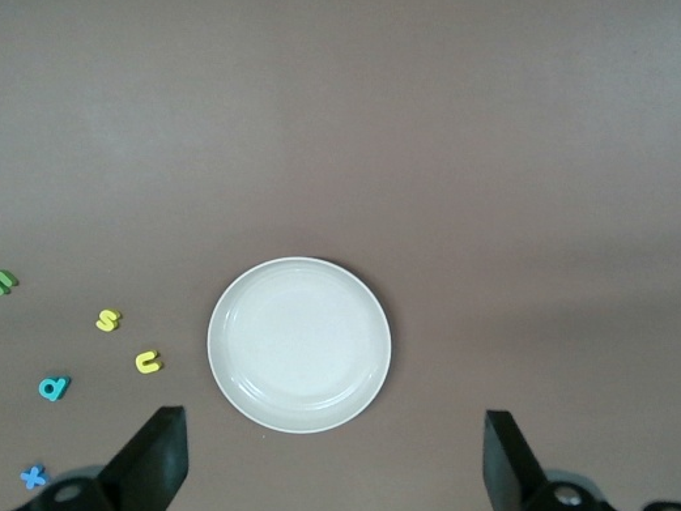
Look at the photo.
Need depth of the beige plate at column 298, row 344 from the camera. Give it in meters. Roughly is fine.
0.57
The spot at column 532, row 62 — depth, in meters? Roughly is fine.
0.50
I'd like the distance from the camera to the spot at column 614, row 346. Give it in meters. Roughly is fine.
0.54
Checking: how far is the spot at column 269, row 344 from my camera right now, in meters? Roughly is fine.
0.57
